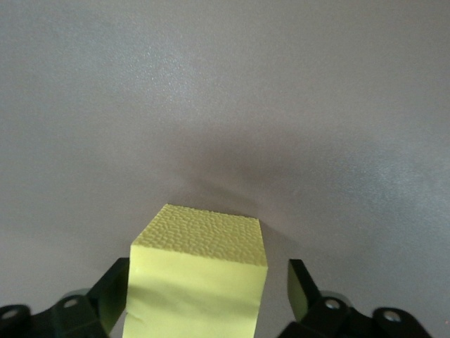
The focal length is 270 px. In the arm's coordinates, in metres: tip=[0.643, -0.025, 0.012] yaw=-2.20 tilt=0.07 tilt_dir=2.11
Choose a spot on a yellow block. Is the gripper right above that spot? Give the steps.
Yellow block: pixel (200, 272)
Going straight down, the gripper lands at: (210, 275)
Error right in the picture ≈ 0.000 m
Error up in the picture ≈ 0.025 m
Picture right, in the arm's axes = (cos(yaw), sin(yaw)) = (cos(-2.20), sin(-2.20)) = (-0.589, -0.808)
Picture up, in the arm's axes = (-sin(yaw), cos(yaw)) = (0.808, -0.589)
Move = error right · picture right + error up · picture up = 0.000 · (-0.589, -0.808) + 0.025 · (0.808, -0.589) = (0.020, -0.015) m
New position = tip + move = (0.643, -0.025) + (0.020, -0.015) = (0.663, -0.040) m
Length of the move = √(0.020² + (-0.015)²) = 0.025 m
Lined up (within 0.02 m)? 0.025 ≥ 0.02, so no
